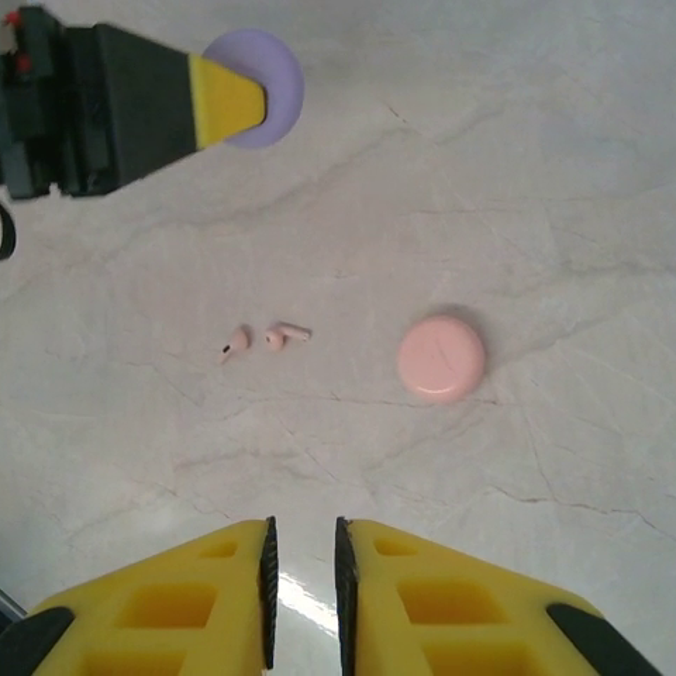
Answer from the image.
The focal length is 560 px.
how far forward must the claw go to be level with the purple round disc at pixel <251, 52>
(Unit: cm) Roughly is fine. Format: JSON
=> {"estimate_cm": 20}
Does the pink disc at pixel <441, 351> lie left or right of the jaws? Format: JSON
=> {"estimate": "right"}
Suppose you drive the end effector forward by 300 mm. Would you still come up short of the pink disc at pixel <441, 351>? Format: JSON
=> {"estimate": false}
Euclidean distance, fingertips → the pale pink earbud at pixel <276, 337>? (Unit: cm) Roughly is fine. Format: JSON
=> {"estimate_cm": 28}
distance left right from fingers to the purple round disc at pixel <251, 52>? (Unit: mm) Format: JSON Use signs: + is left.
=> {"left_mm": 22}
